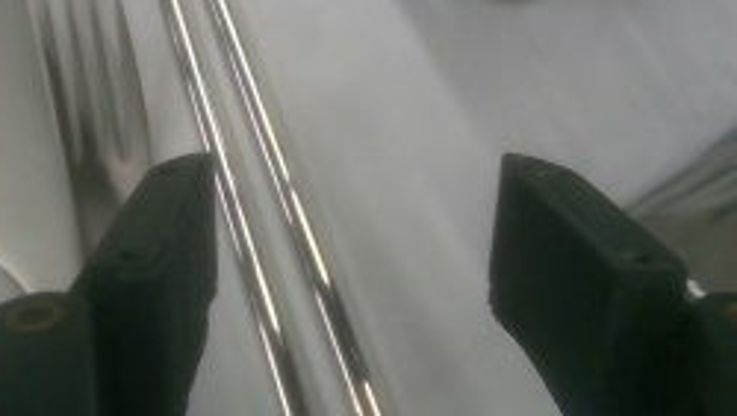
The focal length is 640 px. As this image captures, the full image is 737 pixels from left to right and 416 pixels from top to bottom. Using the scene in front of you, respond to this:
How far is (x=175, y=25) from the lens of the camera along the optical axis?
15.5cm

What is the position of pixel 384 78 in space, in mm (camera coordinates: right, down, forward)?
(4, -33, 162)

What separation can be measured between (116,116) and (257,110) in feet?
0.115

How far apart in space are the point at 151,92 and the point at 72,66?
20 millimetres

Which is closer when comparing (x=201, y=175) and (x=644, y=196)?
(x=201, y=175)

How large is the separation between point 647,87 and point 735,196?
0.182 ft

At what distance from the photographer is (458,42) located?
0.165m

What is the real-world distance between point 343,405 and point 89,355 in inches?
4.07

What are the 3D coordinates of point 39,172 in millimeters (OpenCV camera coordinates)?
(-71, -7, 131)

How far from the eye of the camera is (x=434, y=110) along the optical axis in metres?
0.163

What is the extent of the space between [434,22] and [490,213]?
51 millimetres

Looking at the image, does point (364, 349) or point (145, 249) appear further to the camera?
point (364, 349)

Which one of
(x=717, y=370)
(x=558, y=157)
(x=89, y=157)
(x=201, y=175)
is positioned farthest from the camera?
(x=558, y=157)

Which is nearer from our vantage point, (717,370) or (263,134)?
(717,370)

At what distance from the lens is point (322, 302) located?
15.6 cm

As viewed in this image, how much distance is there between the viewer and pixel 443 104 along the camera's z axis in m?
0.164

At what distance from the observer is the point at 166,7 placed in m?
0.155

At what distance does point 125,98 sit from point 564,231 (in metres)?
0.114

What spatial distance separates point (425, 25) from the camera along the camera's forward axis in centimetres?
16.4

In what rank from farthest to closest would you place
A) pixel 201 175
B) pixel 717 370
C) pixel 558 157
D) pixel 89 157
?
pixel 558 157
pixel 89 157
pixel 201 175
pixel 717 370

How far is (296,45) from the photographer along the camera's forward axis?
0.159 metres

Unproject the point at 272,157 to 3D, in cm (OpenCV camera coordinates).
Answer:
(-2.4, -1.2, 15.7)

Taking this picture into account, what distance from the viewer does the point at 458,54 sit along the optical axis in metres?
0.165
